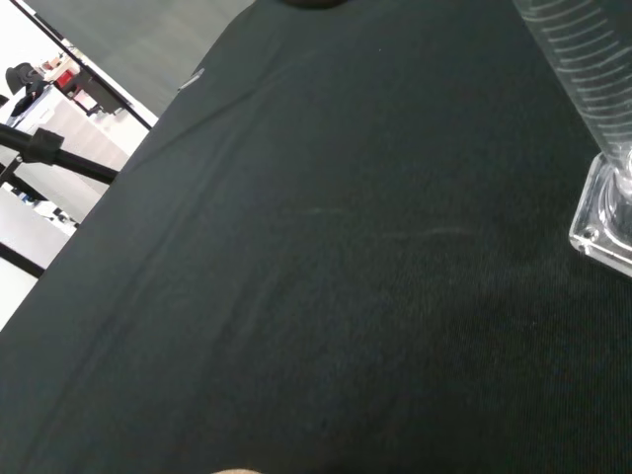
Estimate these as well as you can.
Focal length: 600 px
The spot at [98, 437] from the cloth at [297, 297], distance in centimetres? Roughly is fine. Write numbers in words. If it isn't there, say 'null'.
Answer: thirteen centimetres
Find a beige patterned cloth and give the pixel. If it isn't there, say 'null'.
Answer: null
